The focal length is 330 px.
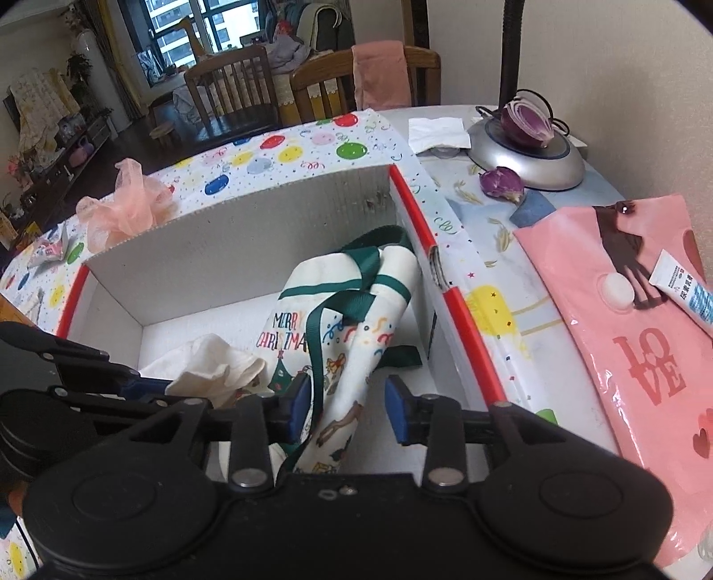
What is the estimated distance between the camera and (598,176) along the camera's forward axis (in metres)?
0.354

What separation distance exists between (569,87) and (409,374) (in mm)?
548

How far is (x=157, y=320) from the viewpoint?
0.976 feet

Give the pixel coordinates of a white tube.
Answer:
(686, 290)

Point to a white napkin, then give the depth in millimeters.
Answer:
(437,132), 431 millimeters

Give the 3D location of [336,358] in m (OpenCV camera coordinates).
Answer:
(-0.007, 0.027, 0.169)

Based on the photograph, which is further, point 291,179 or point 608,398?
point 291,179

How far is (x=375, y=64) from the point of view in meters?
0.762

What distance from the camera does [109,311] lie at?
0.249 meters

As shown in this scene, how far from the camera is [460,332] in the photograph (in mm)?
143

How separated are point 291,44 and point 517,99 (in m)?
1.659

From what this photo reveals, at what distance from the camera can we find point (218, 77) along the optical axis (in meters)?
1.344

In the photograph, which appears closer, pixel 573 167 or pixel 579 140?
pixel 573 167

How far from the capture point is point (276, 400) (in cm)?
10.3

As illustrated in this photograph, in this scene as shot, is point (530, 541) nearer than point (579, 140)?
Yes

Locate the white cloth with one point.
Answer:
[210,366]

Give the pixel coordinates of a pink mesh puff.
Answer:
(120, 210)

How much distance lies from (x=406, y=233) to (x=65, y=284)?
0.519 meters

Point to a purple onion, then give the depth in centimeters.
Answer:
(526, 125), 31.2 centimeters

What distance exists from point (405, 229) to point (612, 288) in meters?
0.206

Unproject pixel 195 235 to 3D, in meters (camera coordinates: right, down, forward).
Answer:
(-0.120, -0.053, 0.235)

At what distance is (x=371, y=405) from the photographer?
0.230 m
